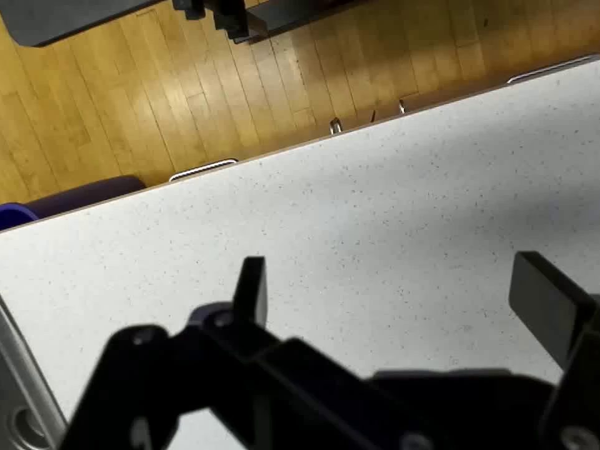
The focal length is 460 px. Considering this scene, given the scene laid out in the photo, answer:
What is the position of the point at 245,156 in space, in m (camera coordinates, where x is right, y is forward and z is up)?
(-0.165, 1.370, 0.206)

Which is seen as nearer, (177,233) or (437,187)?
(437,187)

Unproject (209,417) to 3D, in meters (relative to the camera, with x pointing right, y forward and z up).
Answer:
(-0.113, 0.577, -0.242)

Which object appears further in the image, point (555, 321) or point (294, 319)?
point (294, 319)

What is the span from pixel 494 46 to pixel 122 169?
113.4 centimetres

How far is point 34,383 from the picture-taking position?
0.608 meters

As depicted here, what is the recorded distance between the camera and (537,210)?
0.433 m

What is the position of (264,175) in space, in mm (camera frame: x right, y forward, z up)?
(-36, 470, 51)

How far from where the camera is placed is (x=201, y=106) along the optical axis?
52.96 inches

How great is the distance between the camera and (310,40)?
4.063 feet

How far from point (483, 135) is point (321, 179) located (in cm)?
15.8

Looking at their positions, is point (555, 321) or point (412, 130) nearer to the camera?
point (555, 321)

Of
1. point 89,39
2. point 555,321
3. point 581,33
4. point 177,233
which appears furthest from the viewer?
point 89,39

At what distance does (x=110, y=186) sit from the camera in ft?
4.396

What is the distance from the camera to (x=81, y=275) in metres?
0.545

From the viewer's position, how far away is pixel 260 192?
0.476 meters

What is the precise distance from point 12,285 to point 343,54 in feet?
3.218

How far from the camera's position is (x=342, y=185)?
1.505 ft

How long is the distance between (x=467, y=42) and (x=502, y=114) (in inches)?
34.99

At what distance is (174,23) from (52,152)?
583mm

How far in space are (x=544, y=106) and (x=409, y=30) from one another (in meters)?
0.888

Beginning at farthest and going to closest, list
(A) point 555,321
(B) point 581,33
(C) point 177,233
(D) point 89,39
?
(D) point 89,39 > (B) point 581,33 > (C) point 177,233 > (A) point 555,321

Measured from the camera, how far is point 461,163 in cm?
43.2
